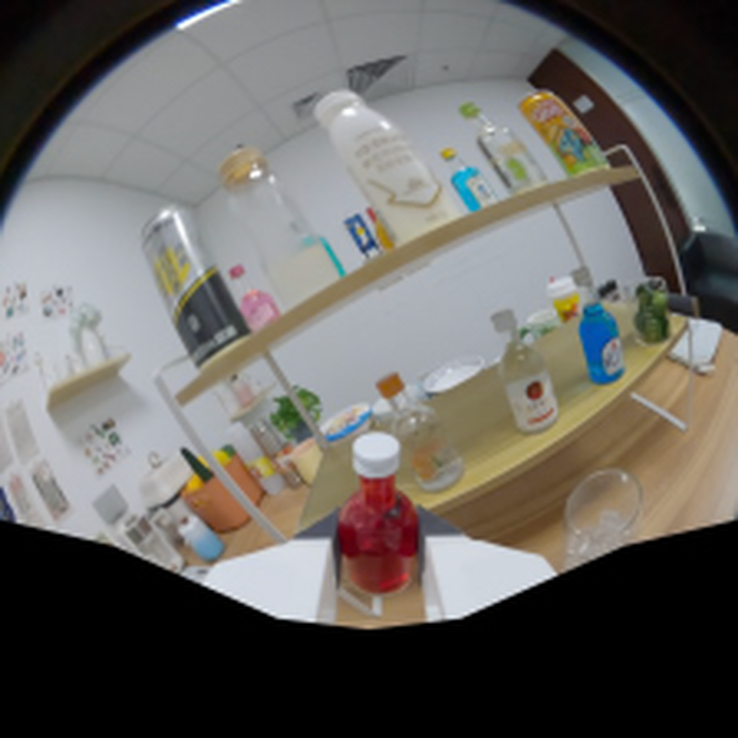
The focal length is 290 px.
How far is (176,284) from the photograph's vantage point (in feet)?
0.560

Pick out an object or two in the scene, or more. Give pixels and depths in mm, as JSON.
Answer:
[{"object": "red bottle", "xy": [377, 535], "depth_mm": 99}, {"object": "wooden counter", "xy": [545, 453], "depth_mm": 179}]

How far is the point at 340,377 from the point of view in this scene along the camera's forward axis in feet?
6.838

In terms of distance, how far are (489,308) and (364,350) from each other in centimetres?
95.7

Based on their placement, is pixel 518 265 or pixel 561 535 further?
pixel 518 265

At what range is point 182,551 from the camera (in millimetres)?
589

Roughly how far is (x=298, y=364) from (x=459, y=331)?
119.2 centimetres

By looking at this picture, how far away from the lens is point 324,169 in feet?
5.607

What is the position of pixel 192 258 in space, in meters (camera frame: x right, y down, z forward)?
(-0.133, -0.085, 0.175)

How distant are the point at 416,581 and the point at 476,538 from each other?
92 mm

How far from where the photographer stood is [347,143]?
15.0 centimetres

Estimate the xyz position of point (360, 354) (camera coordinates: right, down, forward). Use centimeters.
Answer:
(-6.0, -12.0, 203.6)

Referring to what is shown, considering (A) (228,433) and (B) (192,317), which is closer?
(B) (192,317)

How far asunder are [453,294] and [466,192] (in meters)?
1.759

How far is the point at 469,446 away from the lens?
0.778 feet

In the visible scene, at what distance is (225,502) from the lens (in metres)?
0.588

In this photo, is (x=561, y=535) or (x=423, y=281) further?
(x=423, y=281)

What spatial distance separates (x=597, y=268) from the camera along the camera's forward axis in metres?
1.746
